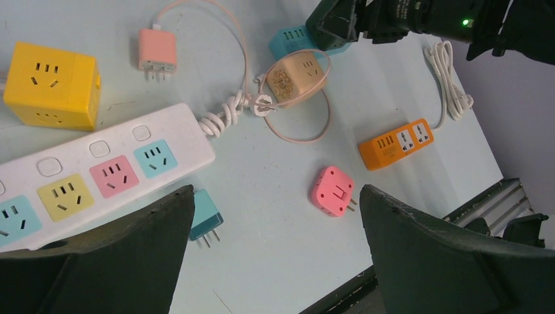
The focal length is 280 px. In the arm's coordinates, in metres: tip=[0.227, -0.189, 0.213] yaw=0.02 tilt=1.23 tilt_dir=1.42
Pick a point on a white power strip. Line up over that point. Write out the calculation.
White power strip: at (66, 184)
Going straight down, the gripper lands at: (205, 222)
Offset right in the picture ~ -0.130 m
Offset up in the picture ~ 0.028 m
Picture right, in the arm's axes = (cos(yaw), sin(yaw)) = (cos(0.02), sin(0.02)) = (1.000, 0.020)
Picture up, in the arm's axes = (-sin(yaw), cos(yaw)) = (-0.020, 1.000)
Move = offset right * picture right + offset up * picture up = -0.130 * (1.000, 0.020) + 0.028 * (-0.020, 1.000) = (-0.131, 0.025) m
Target = tip + move = (0.227, -0.189) + (-0.131, 0.025) = (0.096, -0.164) m
Length of the move = sqrt((-0.131)**2 + 0.025**2) = 0.133 m
Lined up already (within 0.02 m)? 0.133 >= 0.02, so no
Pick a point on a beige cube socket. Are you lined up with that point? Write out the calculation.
Beige cube socket: at (295, 74)
Going straight down, the gripper lands at: (205, 222)
Offset right in the picture ~ 0.098 m
Offset up in the picture ~ 0.194 m
Picture right, in the arm's axes = (cos(yaw), sin(yaw)) = (cos(0.02), sin(0.02)) = (1.000, 0.020)
Picture up, in the arm's axes = (-sin(yaw), cos(yaw)) = (-0.020, 1.000)
Move = offset right * picture right + offset up * picture up = 0.098 * (1.000, 0.020) + 0.194 * (-0.020, 1.000) = (0.094, 0.196) m
Target = tip + move = (0.227, -0.189) + (0.094, 0.196) = (0.321, 0.007) m
Length of the move = sqrt(0.094**2 + 0.196**2) = 0.217 m
Lined up (within 0.02 m)? 0.217 >= 0.02, so no
